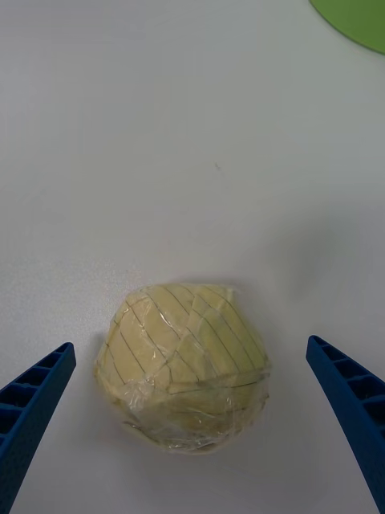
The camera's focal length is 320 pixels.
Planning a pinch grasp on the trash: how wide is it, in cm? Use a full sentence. The breadth of the trash is about 5.8 cm.
